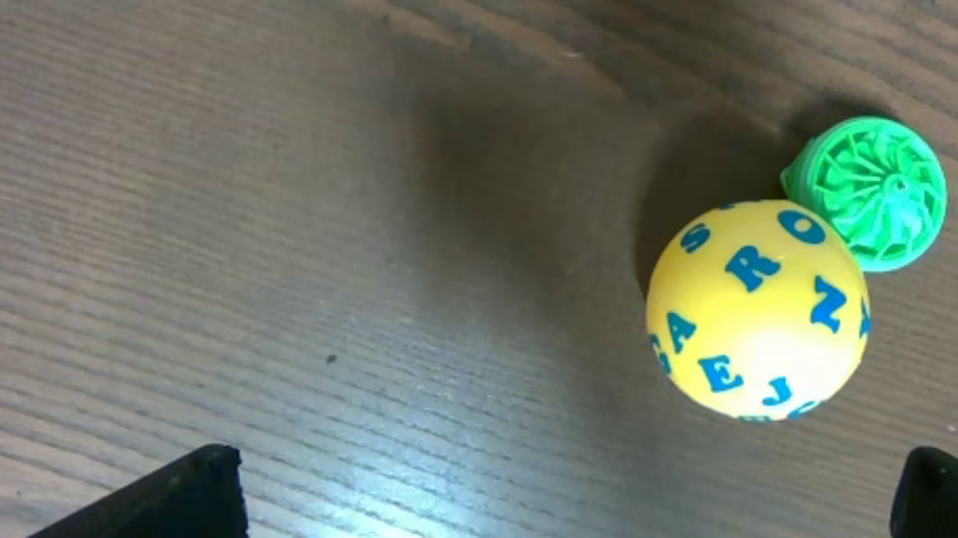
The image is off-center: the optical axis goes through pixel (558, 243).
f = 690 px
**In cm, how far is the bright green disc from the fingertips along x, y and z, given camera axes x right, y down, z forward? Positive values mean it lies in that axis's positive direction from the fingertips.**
(9.9, -5.5, 12.4)

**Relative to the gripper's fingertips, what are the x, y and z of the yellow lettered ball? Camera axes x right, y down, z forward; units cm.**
(5.3, -2.2, 8.6)

